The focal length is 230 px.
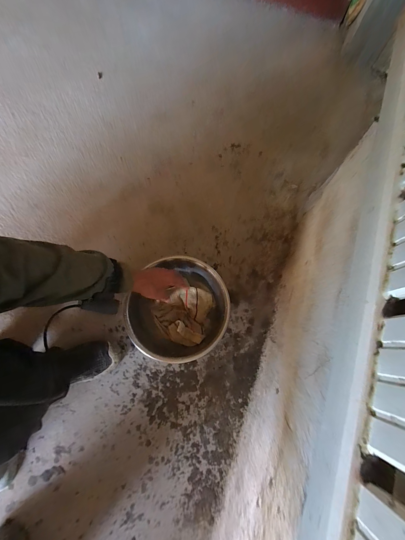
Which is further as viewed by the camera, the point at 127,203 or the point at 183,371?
the point at 127,203

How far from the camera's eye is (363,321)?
224 mm

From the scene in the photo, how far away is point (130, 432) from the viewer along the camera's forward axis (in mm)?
617

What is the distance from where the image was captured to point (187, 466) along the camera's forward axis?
0.599m

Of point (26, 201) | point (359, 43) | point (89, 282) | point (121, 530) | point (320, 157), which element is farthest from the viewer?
point (359, 43)

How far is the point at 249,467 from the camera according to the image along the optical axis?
0.521 metres

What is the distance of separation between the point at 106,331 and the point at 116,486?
382 millimetres

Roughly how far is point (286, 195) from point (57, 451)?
3.458 feet

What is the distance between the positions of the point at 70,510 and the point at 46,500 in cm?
6.5

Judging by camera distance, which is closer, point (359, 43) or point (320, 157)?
point (320, 157)

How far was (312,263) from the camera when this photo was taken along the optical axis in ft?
1.929

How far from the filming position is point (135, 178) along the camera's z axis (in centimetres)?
90.7

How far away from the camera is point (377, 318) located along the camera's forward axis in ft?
0.728

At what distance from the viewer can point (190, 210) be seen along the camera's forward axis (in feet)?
2.888

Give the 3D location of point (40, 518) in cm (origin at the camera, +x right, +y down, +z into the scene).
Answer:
(-39.0, 59.8, 56.0)

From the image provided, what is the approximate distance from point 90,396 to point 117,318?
8.87 inches

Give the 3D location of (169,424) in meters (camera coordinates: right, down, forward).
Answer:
(-0.088, 0.413, 0.624)

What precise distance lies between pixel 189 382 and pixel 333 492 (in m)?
0.515

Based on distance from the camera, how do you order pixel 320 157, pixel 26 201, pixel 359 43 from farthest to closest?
pixel 359 43
pixel 320 157
pixel 26 201

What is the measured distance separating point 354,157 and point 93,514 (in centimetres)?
108.8

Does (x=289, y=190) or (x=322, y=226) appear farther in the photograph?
(x=289, y=190)

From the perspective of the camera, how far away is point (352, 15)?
1.180 metres

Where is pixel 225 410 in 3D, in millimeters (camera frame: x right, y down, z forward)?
(63, 388, 641)
